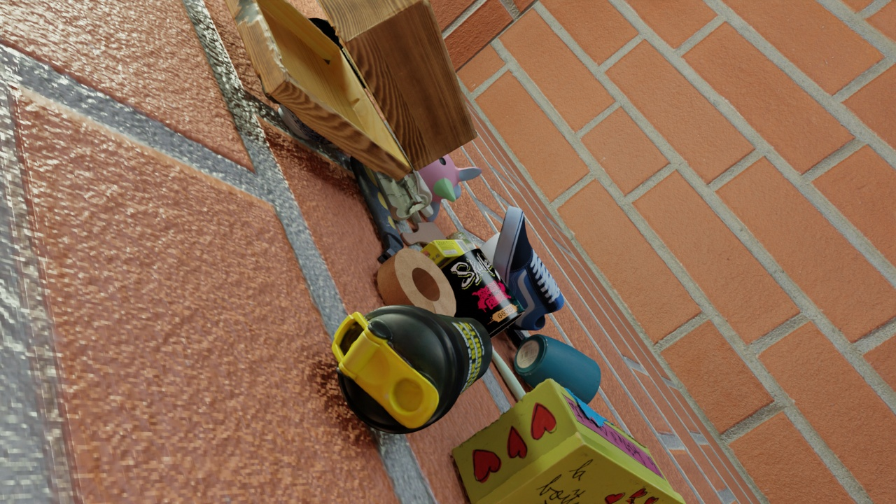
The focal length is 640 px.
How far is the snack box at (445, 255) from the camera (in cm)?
90.1
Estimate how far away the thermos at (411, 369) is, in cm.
54.7
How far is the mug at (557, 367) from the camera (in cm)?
91.2
